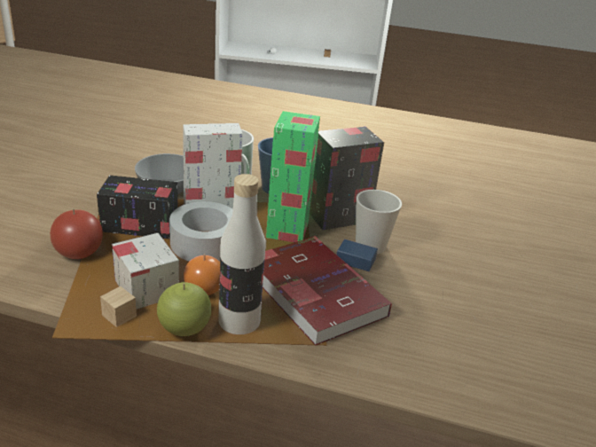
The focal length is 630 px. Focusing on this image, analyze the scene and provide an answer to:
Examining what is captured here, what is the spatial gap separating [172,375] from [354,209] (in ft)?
2.951

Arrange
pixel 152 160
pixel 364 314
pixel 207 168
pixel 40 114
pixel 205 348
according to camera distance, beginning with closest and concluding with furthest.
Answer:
pixel 205 348
pixel 364 314
pixel 207 168
pixel 152 160
pixel 40 114

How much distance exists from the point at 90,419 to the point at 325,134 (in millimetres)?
1026

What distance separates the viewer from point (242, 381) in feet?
5.797

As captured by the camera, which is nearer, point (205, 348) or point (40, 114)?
point (205, 348)

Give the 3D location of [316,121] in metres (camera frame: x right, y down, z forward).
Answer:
(0.029, -0.163, 1.009)

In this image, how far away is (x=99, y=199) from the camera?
102.5 centimetres

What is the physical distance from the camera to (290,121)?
100.1cm

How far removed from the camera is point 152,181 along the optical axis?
107.0 centimetres

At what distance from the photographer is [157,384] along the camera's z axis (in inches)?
67.98

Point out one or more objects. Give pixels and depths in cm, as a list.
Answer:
- block [357,254]: 103.0 cm
- box [292,176]: 101.8 cm
- book [320,290]: 93.8 cm

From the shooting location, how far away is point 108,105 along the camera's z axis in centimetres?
152.3

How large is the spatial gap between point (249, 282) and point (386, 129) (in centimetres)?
81.4

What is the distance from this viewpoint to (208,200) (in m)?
1.089

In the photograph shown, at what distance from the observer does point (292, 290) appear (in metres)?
0.931

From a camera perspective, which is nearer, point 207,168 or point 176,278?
point 176,278

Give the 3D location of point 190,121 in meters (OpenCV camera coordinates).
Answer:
(-0.257, -0.245, 1.486)

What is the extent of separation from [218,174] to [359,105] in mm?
696
